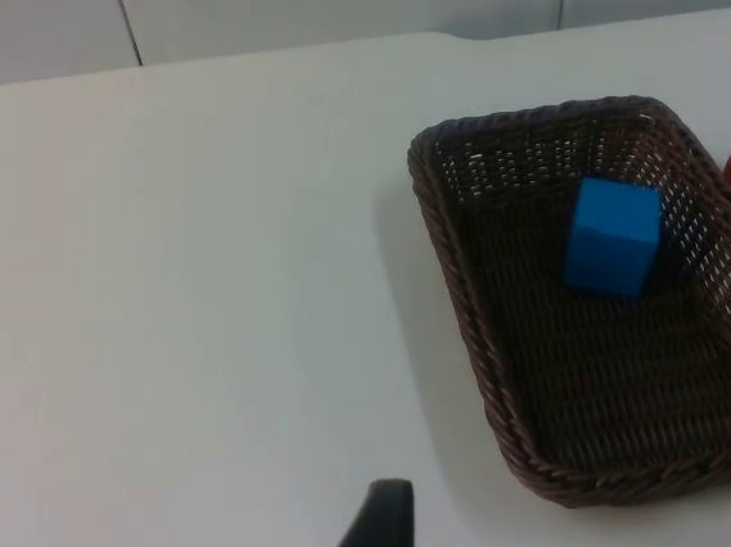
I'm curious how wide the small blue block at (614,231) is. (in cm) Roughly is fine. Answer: about 5 centimetres
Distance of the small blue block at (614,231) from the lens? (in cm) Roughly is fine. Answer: about 47 centimetres
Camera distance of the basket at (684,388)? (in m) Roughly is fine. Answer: about 0.47 metres
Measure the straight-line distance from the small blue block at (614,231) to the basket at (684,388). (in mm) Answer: about 102 millimetres
